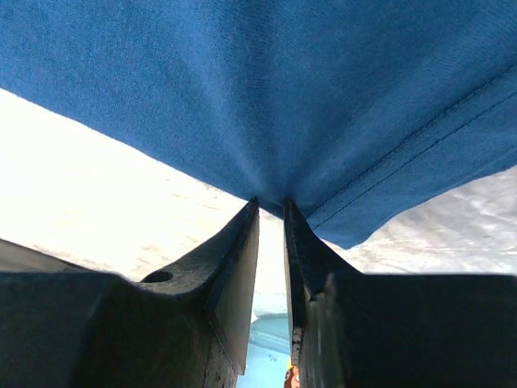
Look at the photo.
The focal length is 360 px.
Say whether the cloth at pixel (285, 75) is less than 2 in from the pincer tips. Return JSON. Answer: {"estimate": false}
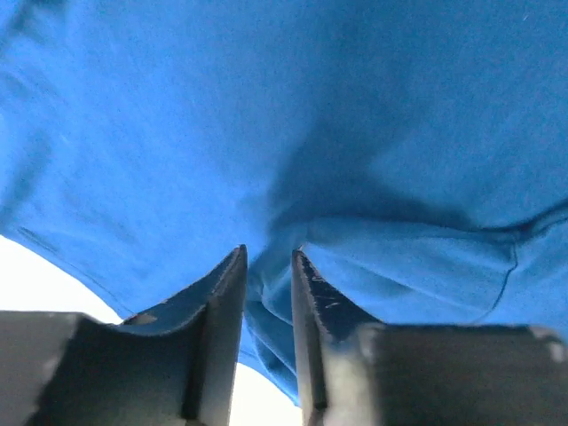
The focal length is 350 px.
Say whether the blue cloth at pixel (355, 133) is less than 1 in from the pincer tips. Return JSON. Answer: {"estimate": false}
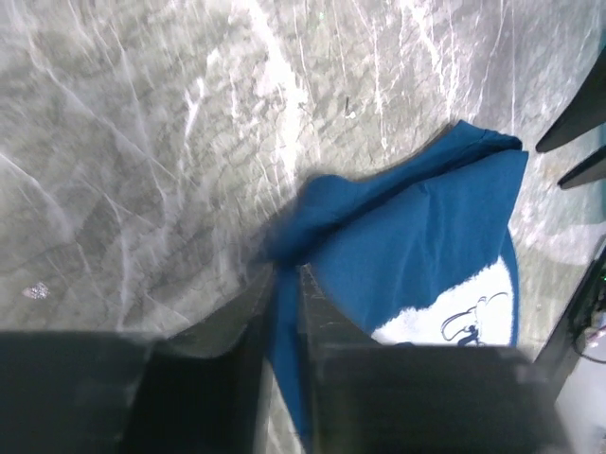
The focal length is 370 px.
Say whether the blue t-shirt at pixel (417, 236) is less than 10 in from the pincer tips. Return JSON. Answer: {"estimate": true}
